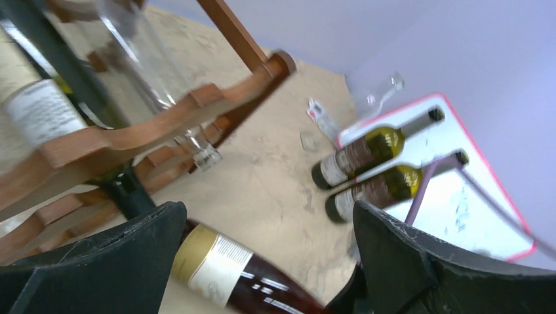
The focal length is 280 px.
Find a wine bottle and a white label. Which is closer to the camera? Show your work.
Wine bottle: pixel (377, 147), depth ≈ 53.1 cm
White label: pixel (41, 111), depth ≈ 20.7 cm
Comparison: 20.7 < 53.1
Closer: white label
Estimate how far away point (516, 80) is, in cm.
65.1
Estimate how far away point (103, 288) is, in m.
0.081
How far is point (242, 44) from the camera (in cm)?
29.9
